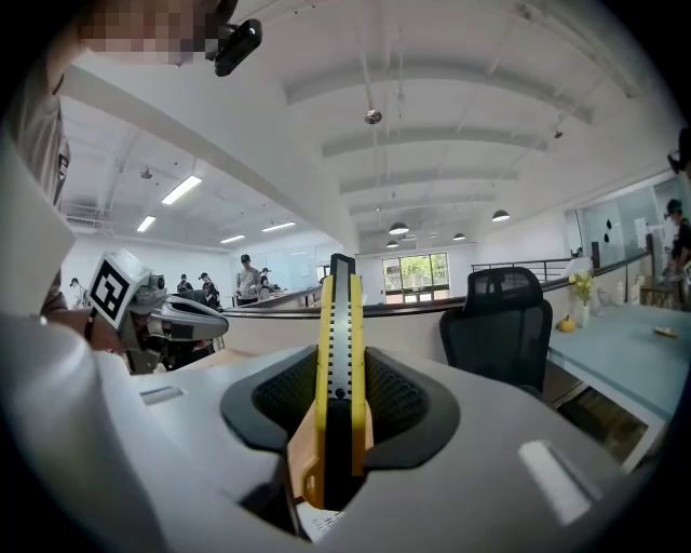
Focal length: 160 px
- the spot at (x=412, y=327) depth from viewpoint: 0.68 meters
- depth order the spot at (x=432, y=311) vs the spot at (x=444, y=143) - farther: the spot at (x=444, y=143)
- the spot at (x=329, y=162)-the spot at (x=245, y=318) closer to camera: the spot at (x=245, y=318)
